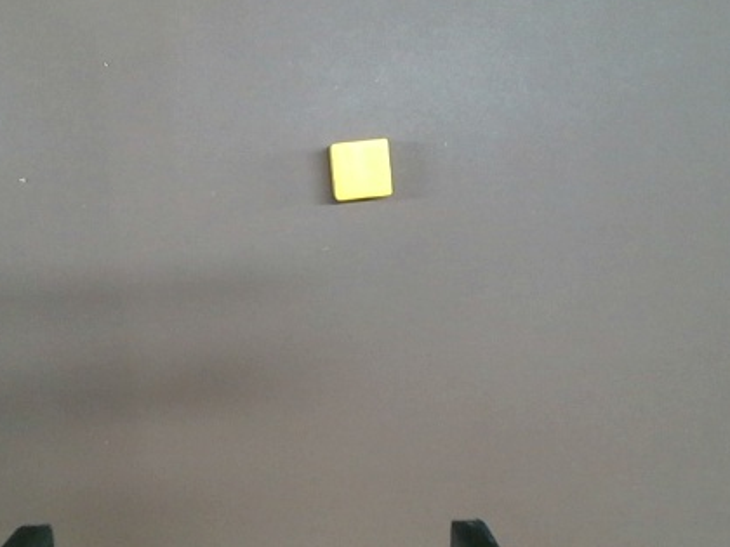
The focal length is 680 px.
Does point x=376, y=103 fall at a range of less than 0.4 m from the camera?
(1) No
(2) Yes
1
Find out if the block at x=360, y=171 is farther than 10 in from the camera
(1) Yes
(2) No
1
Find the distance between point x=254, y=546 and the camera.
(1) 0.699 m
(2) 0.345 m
1
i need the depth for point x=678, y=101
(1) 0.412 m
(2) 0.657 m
2
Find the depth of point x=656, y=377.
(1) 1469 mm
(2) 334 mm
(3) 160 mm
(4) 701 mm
4
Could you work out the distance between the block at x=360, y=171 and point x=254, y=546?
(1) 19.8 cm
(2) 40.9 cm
2
